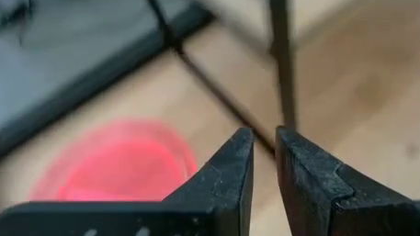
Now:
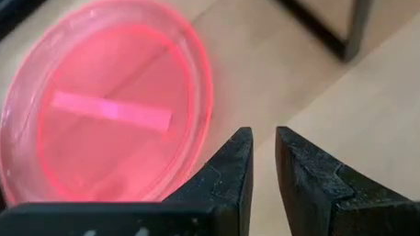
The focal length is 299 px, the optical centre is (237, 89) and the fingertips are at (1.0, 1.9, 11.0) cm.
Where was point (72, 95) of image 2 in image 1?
[83, 190]
